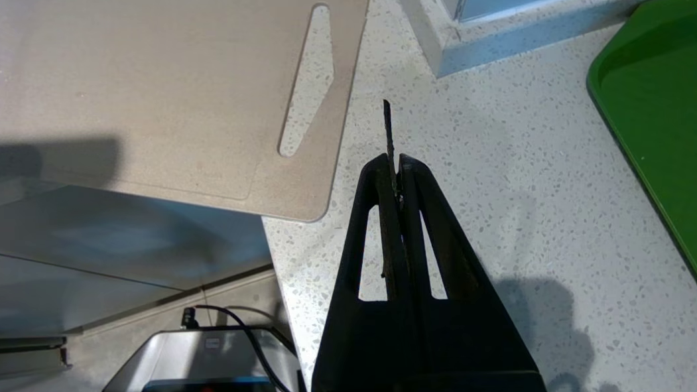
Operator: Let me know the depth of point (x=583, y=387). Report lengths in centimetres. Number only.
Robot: 28.0
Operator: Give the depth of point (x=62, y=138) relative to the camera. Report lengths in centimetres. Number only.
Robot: 34.4
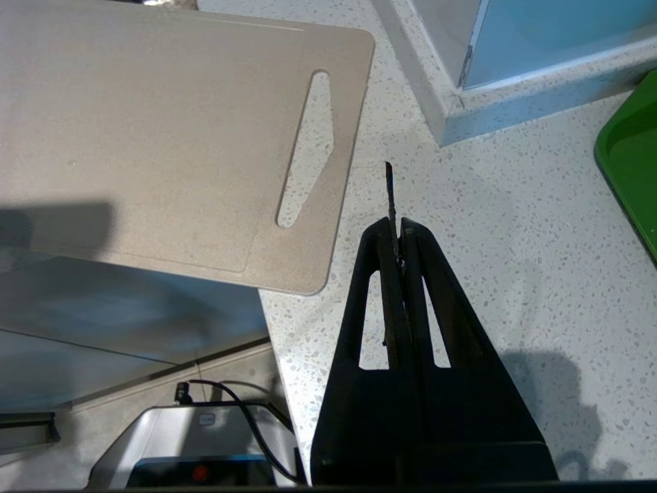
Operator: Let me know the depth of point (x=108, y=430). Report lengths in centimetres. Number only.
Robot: 128.5
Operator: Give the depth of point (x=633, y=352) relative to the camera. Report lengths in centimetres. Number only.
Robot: 29.4
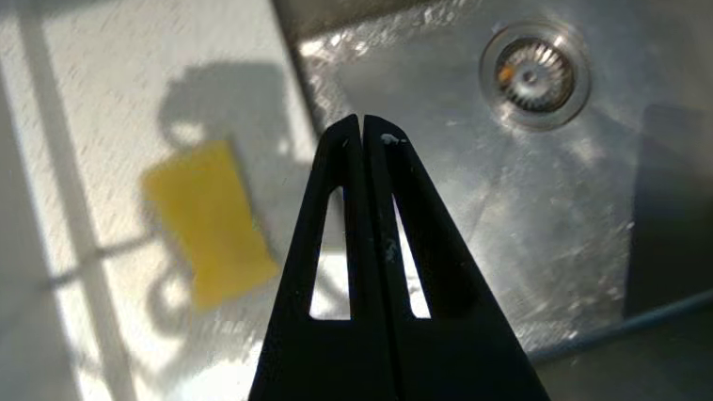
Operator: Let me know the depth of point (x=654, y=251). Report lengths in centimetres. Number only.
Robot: 63.6
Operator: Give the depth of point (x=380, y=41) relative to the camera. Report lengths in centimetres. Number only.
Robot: 63.5
